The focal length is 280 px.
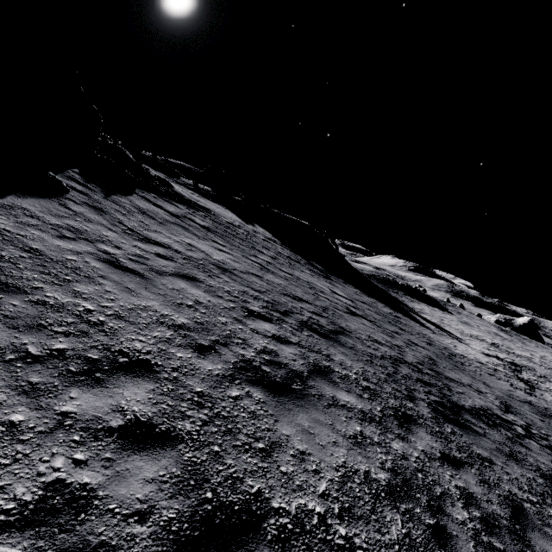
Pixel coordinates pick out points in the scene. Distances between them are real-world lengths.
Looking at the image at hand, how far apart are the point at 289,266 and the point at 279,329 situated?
1076 centimetres

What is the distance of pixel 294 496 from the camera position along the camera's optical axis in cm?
307

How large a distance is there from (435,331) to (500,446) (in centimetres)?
1971

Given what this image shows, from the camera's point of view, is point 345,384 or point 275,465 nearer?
point 275,465

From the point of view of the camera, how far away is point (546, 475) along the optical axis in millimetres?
7137

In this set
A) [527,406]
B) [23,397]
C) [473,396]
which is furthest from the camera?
[527,406]

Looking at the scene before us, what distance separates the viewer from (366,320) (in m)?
14.2

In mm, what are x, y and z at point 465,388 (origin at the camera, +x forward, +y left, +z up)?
(11336, -7776, -4623)

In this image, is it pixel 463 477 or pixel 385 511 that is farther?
pixel 463 477

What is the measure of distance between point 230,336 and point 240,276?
4.57m

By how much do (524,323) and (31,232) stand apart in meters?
103

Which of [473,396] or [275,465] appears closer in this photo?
[275,465]

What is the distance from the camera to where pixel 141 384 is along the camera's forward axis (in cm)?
344

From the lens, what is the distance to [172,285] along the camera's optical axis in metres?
6.53

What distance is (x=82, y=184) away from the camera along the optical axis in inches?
392

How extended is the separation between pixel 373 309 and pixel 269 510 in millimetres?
17712

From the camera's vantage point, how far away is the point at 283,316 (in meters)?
8.41

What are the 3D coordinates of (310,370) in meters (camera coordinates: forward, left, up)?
(6.02, -0.74, -2.06)

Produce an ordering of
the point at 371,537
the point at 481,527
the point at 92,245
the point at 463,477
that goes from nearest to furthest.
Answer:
the point at 371,537 → the point at 481,527 → the point at 463,477 → the point at 92,245

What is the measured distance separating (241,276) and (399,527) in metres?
7.92

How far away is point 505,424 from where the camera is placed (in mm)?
9469

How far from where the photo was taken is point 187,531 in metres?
2.29

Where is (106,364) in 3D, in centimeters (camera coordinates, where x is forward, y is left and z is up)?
(346, 212, -111)
